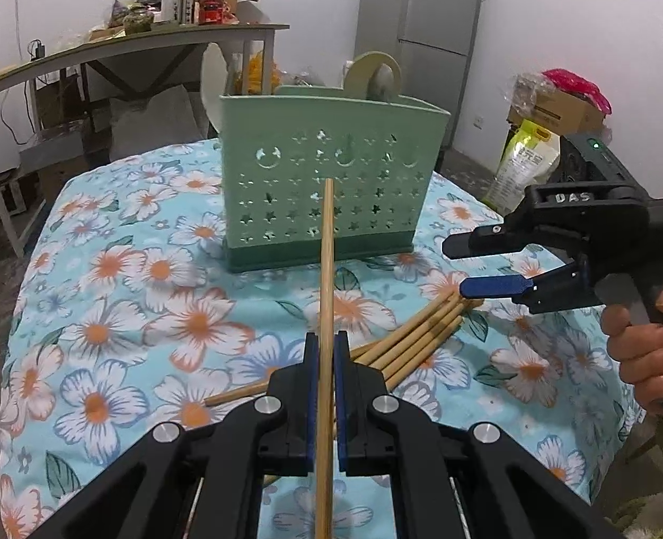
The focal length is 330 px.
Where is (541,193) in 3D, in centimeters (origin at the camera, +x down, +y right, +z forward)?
(-4.1, 11.6, 14.9)

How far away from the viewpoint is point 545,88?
3.801ft

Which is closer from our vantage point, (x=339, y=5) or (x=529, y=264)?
(x=529, y=264)

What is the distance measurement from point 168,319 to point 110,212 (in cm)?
18.5

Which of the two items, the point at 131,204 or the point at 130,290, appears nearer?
the point at 130,290

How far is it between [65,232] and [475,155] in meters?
2.410

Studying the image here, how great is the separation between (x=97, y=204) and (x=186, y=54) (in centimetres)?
161.8

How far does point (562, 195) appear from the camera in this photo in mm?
145

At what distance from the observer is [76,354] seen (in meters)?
0.160

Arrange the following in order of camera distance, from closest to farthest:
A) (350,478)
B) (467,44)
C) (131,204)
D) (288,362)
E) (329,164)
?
1. (350,478)
2. (288,362)
3. (329,164)
4. (131,204)
5. (467,44)

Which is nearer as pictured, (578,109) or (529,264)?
(529,264)

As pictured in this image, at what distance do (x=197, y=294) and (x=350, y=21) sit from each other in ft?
8.023

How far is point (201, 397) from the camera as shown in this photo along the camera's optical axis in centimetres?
16.6

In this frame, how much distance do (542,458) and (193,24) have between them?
1564 mm

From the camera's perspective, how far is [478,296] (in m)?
0.236

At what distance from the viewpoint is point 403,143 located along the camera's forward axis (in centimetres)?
24.1

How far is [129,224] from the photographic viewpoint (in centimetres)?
27.4

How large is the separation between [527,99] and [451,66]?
0.733m

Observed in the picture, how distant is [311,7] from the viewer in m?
1.707

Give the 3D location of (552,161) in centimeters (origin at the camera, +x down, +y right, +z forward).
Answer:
(-48.4, 100.6, 117.2)

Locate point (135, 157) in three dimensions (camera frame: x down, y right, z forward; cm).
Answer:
(-16.8, -29.5, 40.5)

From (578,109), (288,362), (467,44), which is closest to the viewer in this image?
(288,362)

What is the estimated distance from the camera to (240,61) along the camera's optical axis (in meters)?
1.721
